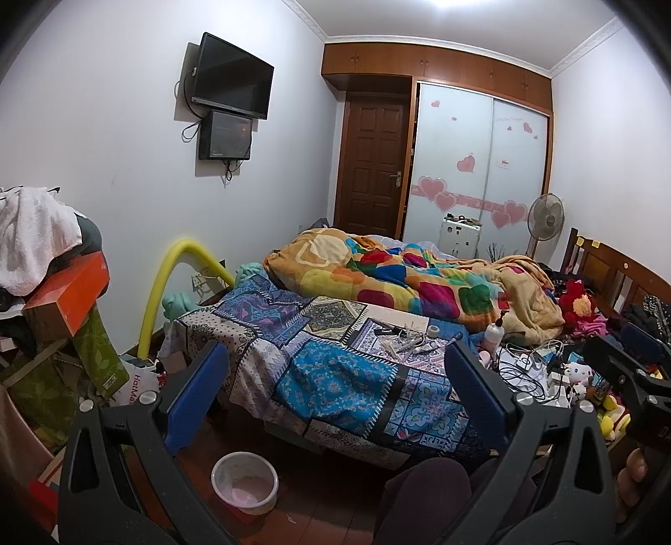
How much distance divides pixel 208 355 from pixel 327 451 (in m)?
0.953

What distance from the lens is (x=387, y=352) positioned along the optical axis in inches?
26.41

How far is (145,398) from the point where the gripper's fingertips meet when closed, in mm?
95

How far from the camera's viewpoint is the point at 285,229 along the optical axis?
2456mm

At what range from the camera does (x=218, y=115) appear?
1149 millimetres

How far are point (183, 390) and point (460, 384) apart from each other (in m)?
0.110

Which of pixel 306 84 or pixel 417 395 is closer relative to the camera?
pixel 417 395

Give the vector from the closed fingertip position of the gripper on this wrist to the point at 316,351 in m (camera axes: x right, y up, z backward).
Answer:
(-0.051, -0.178, -0.524)

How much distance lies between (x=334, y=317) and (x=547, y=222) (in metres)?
2.049

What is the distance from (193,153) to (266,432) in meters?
1.431

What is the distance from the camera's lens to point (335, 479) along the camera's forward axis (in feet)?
2.246

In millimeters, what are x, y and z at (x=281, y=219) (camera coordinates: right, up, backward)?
(-508, 473, -2323)

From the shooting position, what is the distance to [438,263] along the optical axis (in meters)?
1.431

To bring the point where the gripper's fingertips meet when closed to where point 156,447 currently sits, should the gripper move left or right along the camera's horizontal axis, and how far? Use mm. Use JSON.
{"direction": "left", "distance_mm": 52}

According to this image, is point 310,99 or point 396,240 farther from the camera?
point 310,99

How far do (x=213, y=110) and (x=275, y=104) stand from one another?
0.798 meters

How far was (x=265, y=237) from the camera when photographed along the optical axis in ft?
6.999

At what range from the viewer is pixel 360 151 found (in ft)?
9.966

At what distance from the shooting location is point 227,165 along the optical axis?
1.451 meters

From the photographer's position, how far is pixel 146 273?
105.4cm

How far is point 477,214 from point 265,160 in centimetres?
207.1

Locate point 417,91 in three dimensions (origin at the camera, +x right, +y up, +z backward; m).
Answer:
(0.827, 1.828, -2.067)

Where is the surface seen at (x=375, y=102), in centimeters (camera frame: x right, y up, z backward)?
(51.0, 215.1, -274.9)

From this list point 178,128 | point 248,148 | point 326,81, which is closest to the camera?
point 178,128

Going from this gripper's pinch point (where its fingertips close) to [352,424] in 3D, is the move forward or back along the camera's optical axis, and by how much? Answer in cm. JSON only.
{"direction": "forward", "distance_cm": 40.3}

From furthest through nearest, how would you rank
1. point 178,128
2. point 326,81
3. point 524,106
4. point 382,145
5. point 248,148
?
point 382,145, point 326,81, point 524,106, point 248,148, point 178,128
